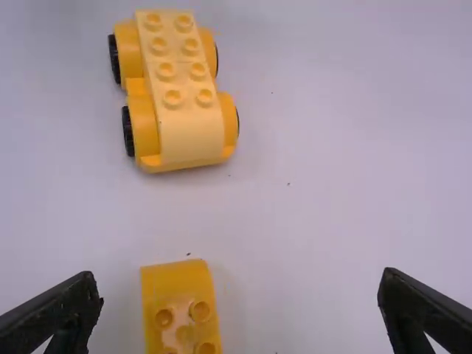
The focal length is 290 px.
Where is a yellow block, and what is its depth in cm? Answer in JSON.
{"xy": [179, 302], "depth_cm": 12.2}
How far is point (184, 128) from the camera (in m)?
0.139
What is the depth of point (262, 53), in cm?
22.5
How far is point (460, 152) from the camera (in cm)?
25.5
